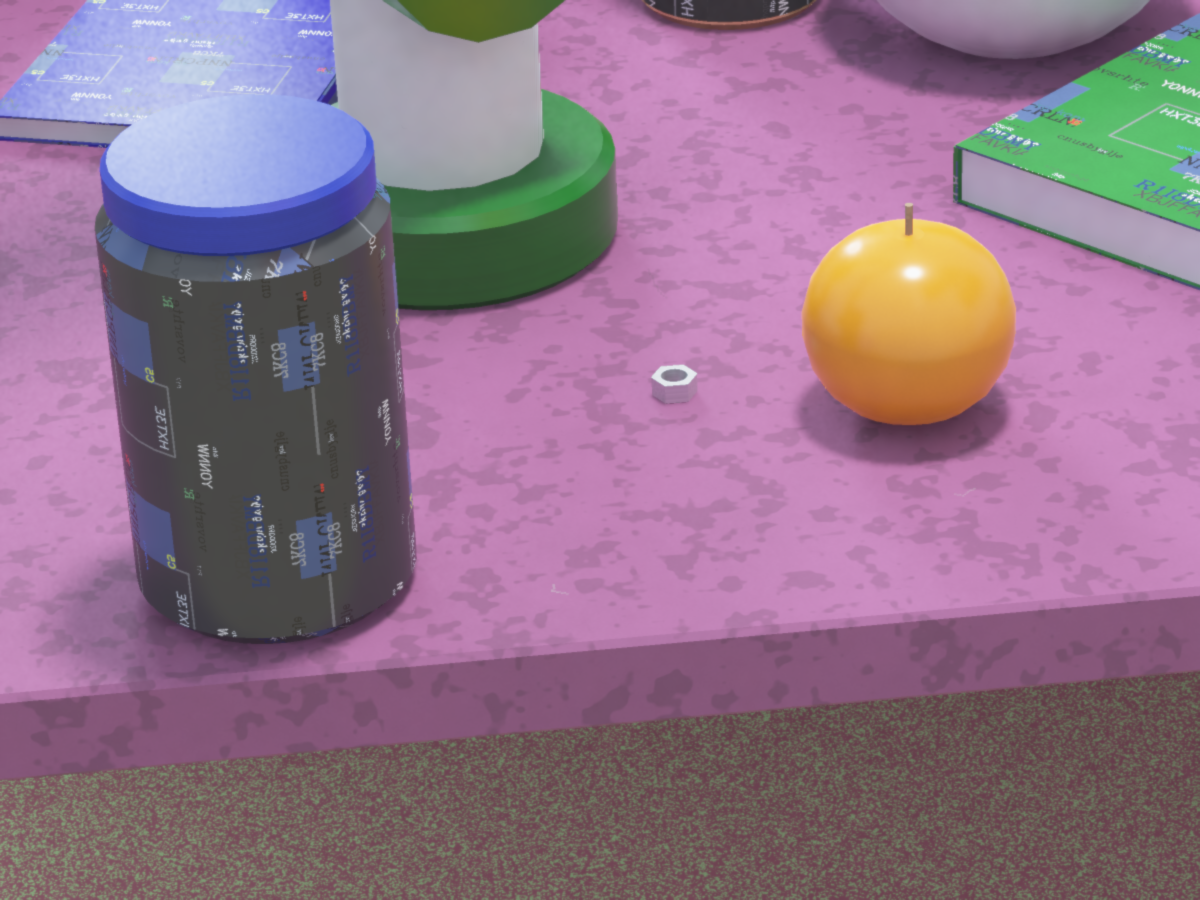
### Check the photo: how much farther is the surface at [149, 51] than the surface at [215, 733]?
0.350 m

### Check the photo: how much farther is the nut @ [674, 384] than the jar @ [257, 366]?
0.163 m

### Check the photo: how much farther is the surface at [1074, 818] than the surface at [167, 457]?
1.261 m

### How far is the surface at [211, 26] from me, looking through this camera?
1.448 m

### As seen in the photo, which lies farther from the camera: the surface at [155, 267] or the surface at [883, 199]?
the surface at [883, 199]

